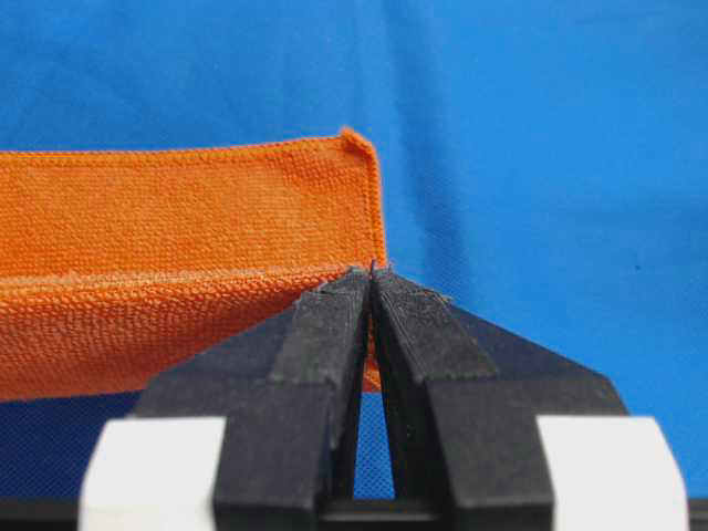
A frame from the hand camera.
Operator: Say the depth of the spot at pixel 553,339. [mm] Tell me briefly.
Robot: The camera is 244 mm from the spot at pixel 553,339.
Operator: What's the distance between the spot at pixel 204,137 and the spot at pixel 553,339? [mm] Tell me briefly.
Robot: Around 148 mm.
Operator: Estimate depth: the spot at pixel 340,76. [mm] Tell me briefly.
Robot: I'd estimate 285 mm.
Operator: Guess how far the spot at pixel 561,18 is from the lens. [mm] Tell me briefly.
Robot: That's 305 mm.
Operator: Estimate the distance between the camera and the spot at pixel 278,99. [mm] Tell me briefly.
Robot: About 278 mm from the camera.
